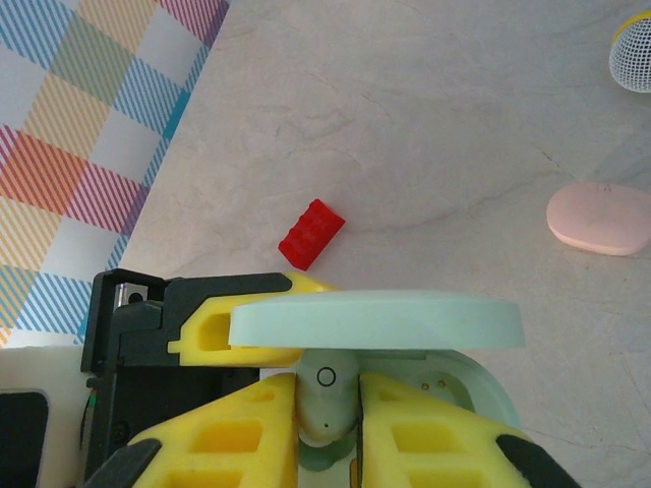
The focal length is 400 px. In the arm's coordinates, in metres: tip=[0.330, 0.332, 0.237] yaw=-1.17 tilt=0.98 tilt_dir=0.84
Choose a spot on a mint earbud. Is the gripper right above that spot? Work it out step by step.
Mint earbud: pixel (328, 397)
Spot straight below the gripper: (327, 396)
Gap right in the picture ≈ 0.005 m
Gap up in the picture ≈ 0.000 m
Picture right, in the arm's axes = (cos(yaw), sin(yaw)) = (cos(-1.17), sin(-1.17)) = (0.390, -0.921)
Picture up, in the arm's axes = (-sin(yaw), cos(yaw)) = (0.921, 0.390)
Move = gap right · picture right + gap up · picture up = 0.005 · (0.390, -0.921) + 0.000 · (0.921, 0.390) = (0.002, -0.005) m
New position = tip + move = (0.330, 0.332) + (0.002, -0.005) = (0.332, 0.327) m
Length of the move = √(0.002² + (-0.005)²) = 0.005 m
Lined up (within 0.02 m)? 0.005 < 0.02, so yes
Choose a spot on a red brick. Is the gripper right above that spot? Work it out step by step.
Red brick: pixel (311, 234)
Spot straight below the gripper: (327, 396)
Gap right in the picture ≈ -0.142 m
Gap up in the picture ≈ 0.149 m
Picture right, in the arm's axes = (cos(yaw), sin(yaw)) = (cos(-1.17), sin(-1.17)) = (0.390, -0.921)
Picture up, in the arm's axes = (-sin(yaw), cos(yaw)) = (0.921, 0.390)
Move = gap right · picture right + gap up · picture up = -0.142 · (0.390, -0.921) + 0.149 · (0.921, 0.390) = (0.082, 0.189) m
New position = tip + move = (0.330, 0.332) + (0.082, 0.189) = (0.412, 0.521) m
Length of the move = √(0.082² + 0.189²) = 0.206 m
Lined up (within 0.02 m)? 0.206 ≥ 0.02, so no
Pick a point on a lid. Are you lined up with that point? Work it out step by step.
Lid: pixel (376, 320)
Spot straight below the gripper: (327, 396)
Gap right in the picture ≈ 0.025 m
Gap up in the picture ≈ 0.011 m
Picture right, in the arm's axes = (cos(yaw), sin(yaw)) = (cos(-1.17), sin(-1.17)) = (0.390, -0.921)
Picture up, in the arm's axes = (-sin(yaw), cos(yaw)) = (0.921, 0.390)
Move = gap right · picture right + gap up · picture up = 0.025 · (0.390, -0.921) + 0.011 · (0.921, 0.390) = (0.020, -0.019) m
New position = tip + move = (0.330, 0.332) + (0.020, -0.019) = (0.350, 0.313) m
Length of the move = √(0.020² + (-0.019)²) = 0.028 m
Lined up (within 0.02 m)? 0.028 ≥ 0.02, so no
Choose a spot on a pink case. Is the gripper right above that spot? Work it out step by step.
Pink case: pixel (599, 219)
Spot straight below the gripper: (327, 396)
Gap right in the picture ≈ 0.076 m
Gap up in the picture ≈ 0.103 m
Picture right, in the arm's axes = (cos(yaw), sin(yaw)) = (cos(-1.17), sin(-1.17)) = (0.390, -0.921)
Picture up, in the arm's axes = (-sin(yaw), cos(yaw)) = (0.921, 0.390)
Move = gap right · picture right + gap up · picture up = 0.076 · (0.390, -0.921) + 0.103 · (0.921, 0.390) = (0.125, -0.030) m
New position = tip + move = (0.330, 0.332) + (0.125, -0.030) = (0.455, 0.302) m
Length of the move = √(0.125² + (-0.030)²) = 0.129 m
Lined up (within 0.02 m)? 0.129 ≥ 0.02, so no
